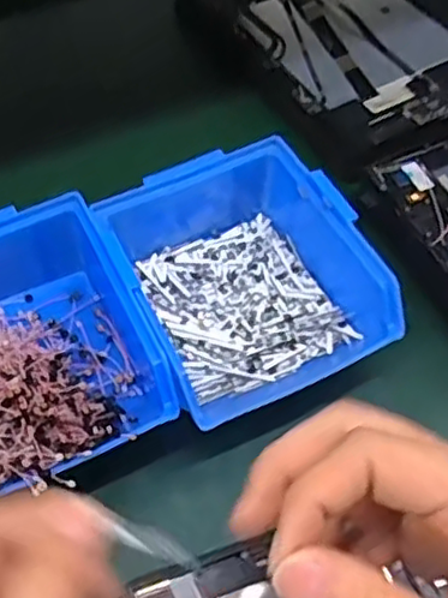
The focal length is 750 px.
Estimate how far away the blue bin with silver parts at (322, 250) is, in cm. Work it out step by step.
Edge pixels: (194, 158), (304, 388)
Actual size ~ 14.4 cm
Size in pixels = sqrt((304 - 194)**2 + (388 - 158)**2) = 255 px
Depth = focal length * actual size / size in pixels = 750 * 14.4 / 255 = 42.4 cm
